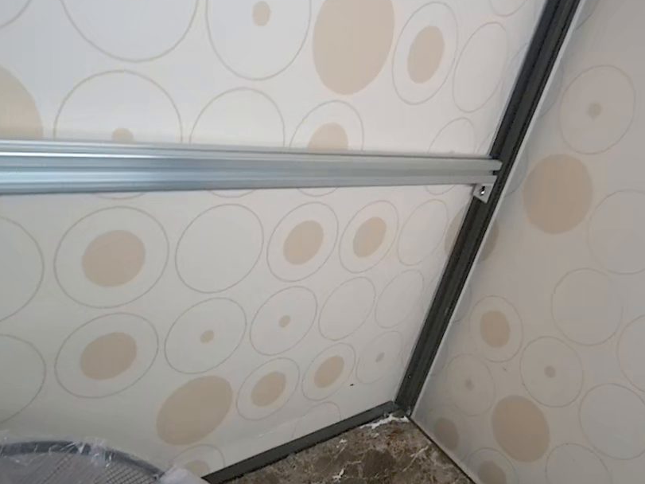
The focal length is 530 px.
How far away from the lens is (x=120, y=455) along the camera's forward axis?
0.392m

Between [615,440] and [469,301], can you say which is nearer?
[615,440]

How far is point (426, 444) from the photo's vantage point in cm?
87.3

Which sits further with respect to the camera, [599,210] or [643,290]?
[599,210]

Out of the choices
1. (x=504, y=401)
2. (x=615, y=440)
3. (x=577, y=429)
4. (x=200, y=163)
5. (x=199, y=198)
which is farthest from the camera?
(x=504, y=401)

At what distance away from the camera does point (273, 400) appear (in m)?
0.778

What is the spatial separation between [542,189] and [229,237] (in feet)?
1.529

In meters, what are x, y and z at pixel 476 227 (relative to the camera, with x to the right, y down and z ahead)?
(0.248, -0.019, 0.846)

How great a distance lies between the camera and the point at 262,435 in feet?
2.592

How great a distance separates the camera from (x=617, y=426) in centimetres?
69.9

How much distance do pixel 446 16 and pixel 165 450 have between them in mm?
608

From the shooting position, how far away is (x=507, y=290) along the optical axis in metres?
0.834

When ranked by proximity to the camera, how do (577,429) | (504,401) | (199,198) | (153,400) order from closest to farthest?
(199,198), (153,400), (577,429), (504,401)

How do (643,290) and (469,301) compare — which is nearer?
(643,290)

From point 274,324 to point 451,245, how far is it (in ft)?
1.106

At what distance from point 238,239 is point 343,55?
0.212 metres

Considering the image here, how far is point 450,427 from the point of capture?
0.939m

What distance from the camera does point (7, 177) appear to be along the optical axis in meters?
0.418

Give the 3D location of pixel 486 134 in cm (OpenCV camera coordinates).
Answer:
(24.2, -14.3, 79.0)

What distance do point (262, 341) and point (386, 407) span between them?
348 millimetres

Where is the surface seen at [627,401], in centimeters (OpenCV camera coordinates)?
(42.7, 20.8, 68.9)

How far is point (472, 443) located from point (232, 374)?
46.8cm

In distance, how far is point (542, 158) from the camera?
0.778 metres
